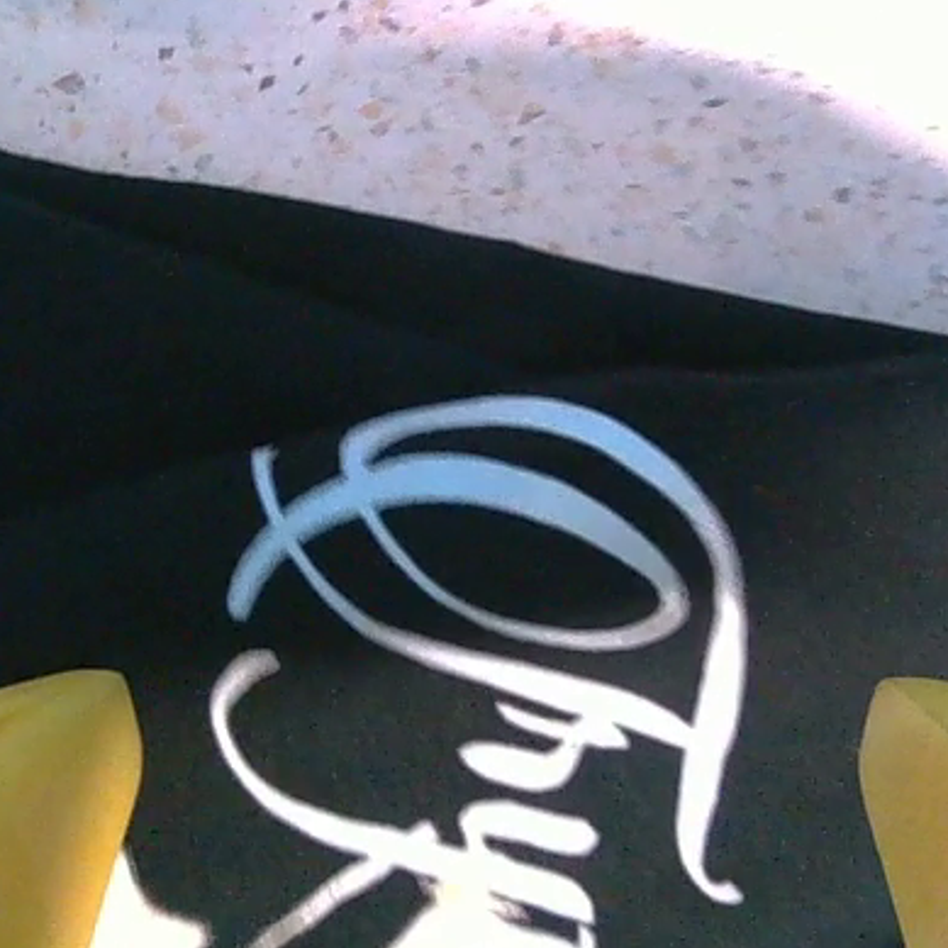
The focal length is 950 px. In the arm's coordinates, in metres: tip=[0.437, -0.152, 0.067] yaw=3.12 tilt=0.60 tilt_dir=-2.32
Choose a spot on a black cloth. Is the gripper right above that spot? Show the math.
Black cloth: at (503, 573)
Where the gripper would land: (386, 625)
Error right in the image ~ 0.016 m
Error up in the image ~ 0.005 m
Image right, in the arm's axes = (cos(yaw), sin(yaw)) = (cos(3.12), sin(3.12)) = (-1.000, 0.022)
Image up, in the arm's axes = (-sin(yaw), cos(yaw)) = (-0.022, -1.000)
Move = error right * image right + error up * image up = 0.016 * (-1.000, 0.022) + 0.005 * (-0.022, -1.000) = (-0.016, -0.005) m
New position = tip + move = (0.437, -0.152) + (-0.016, -0.005) = (0.421, -0.157) m
Distance to move = sqrt((-0.016)**2 + (-0.005)**2) = 0.017 m
Lined up (within 0.02 m)? 0.017 < 0.02, so yes
